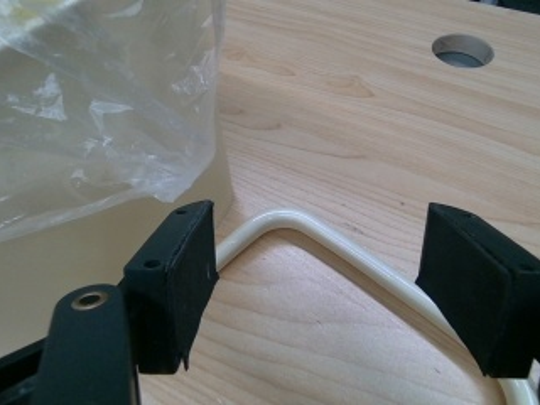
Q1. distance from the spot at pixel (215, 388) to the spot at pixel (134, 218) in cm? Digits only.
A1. 8.8

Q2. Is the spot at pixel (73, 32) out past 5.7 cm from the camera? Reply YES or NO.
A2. YES

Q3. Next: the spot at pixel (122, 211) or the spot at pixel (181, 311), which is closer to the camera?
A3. spot at pixel (181, 311)

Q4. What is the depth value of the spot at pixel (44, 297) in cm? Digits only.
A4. 14.5

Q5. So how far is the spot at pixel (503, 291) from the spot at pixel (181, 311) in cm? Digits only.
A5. 6.4

